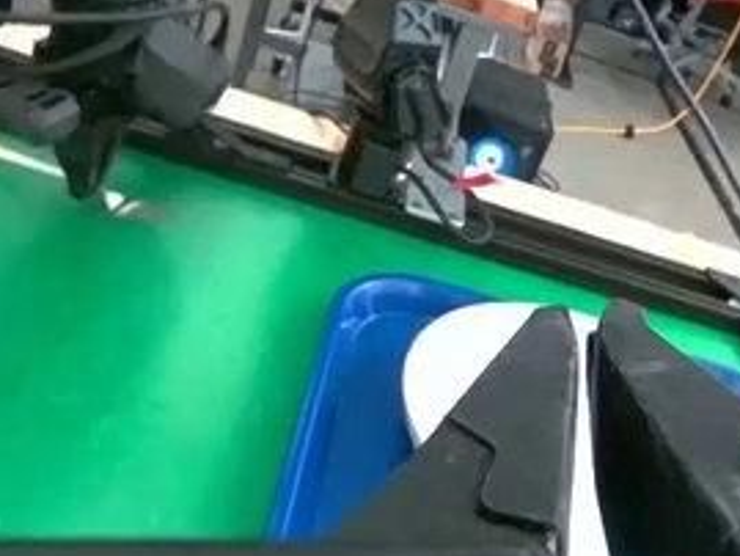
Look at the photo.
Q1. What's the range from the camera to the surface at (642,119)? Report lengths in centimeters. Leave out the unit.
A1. 391.5

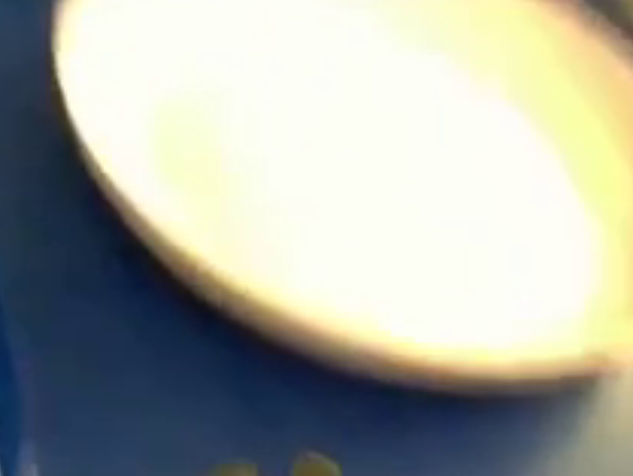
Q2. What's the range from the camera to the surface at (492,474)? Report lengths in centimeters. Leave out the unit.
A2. 30.3

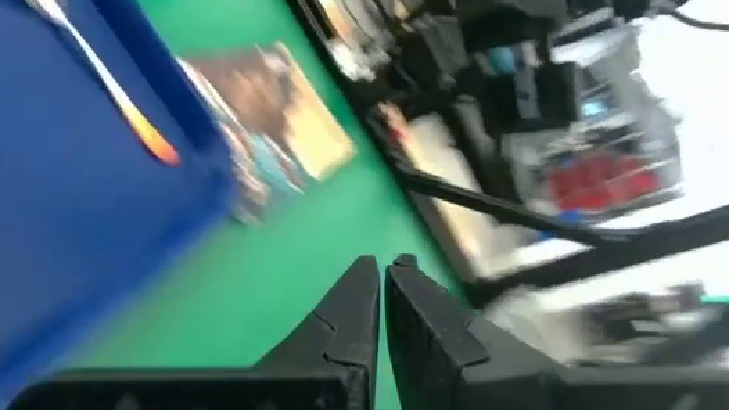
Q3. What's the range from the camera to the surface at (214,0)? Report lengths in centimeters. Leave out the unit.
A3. 51.9

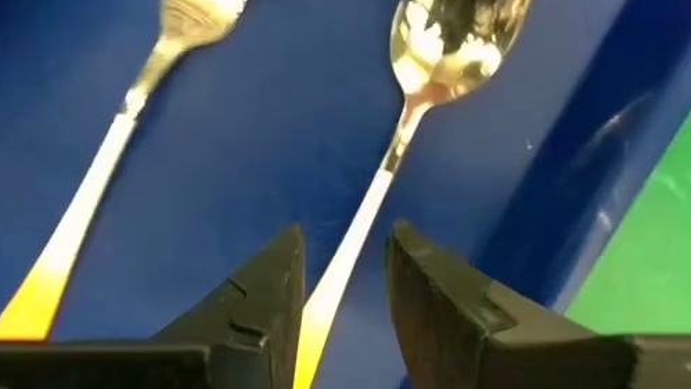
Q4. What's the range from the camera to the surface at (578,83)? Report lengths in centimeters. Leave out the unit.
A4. 14.1

